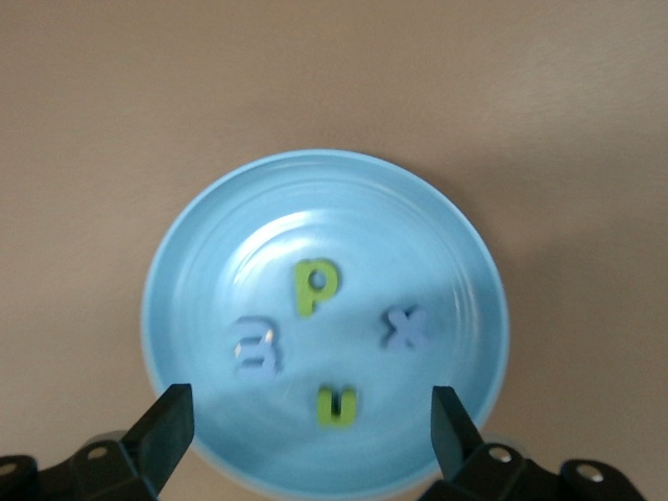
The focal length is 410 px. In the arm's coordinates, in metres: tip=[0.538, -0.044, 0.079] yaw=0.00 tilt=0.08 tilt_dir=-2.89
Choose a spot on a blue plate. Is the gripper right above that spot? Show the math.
Blue plate: at (320, 277)
Going straight down, the gripper lands at: (330, 344)
Gap right in the picture ≈ -0.005 m
Gap up in the picture ≈ 0.042 m
Picture right, in the arm's axes = (cos(yaw), sin(yaw)) = (cos(0.00), sin(0.00)) = (1.000, 0.000)
Picture up, in the arm's axes = (-sin(yaw), cos(yaw)) = (0.000, 1.000)
Move = gap right × picture right + gap up × picture up = -0.005 × (1.000, 0.000) + 0.042 × (0.000, 1.000) = (-0.005, 0.042) m
New position = tip + move = (0.538, -0.044) + (-0.005, 0.042) = (0.533, -0.002) m
Length of the move = √((-0.005)² + 0.042²) = 0.042 m
Lined up (within 0.02 m)? 0.042 ≥ 0.02, so no
